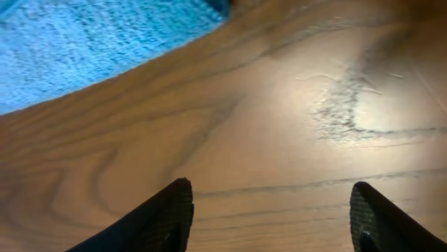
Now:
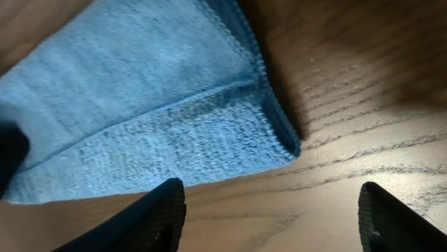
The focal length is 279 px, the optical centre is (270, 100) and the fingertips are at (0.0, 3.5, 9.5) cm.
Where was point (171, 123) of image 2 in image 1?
out of view
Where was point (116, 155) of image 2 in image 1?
[22, 52]
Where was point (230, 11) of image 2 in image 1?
out of view
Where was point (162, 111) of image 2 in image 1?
out of view
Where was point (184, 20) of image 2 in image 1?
out of view
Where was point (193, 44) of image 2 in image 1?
out of view
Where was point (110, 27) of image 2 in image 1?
out of view
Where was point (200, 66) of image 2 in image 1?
out of view
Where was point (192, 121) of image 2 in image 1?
out of view
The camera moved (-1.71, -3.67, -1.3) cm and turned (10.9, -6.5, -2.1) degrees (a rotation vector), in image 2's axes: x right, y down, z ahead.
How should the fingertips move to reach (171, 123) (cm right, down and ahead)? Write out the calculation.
Same point in image 1: out of view, so can't triangulate
Estimated depth ~ 14.9 cm
Right of the camera = (x - centre x) * depth / focal length = (171 - 270) * 14.9 / 279 = -5.3 cm
Down from the camera = (y - centre y) * depth / focal length = (123 - 100) * 14.9 / 279 = 1.2 cm
Offset = (right, down, depth) - fingertips = (-5.3, 1.2, 14.9) - (0.0, 3.5, 9.5) = (-5.3, -2.3, 5.4) cm
Between the fingers? no
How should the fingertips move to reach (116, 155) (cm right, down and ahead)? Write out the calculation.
Same point in image 1: (22, 52)
Lens distortion: small
Without the rotation = (22, 52) rotated by (-10.9, 6.5, 2.1) degrees = (78, 100)
Shift in y = 100 - 155 = -55 px
Pixels from centre = 100 - 100 = 0 px
Depth = (focal length * move down - pixels from centre * move ahead) / shift = (279 * (-3.67) - 0 * (-1.3)) / (-55) = (-1023.93 - 0) / (-55) = -1023.93 / (-55) = 18.6 cm
Right of the camera ~ -10.5 cm
Down from the camera ~ 3.7 cm
Offset = (right, down, depth) - fingertips = (-10.5, 3.7, 18.6) - (0.0, 3.5, 9.5) = (-10.5, 0.2, 9.1) cm
Between the fingers? no
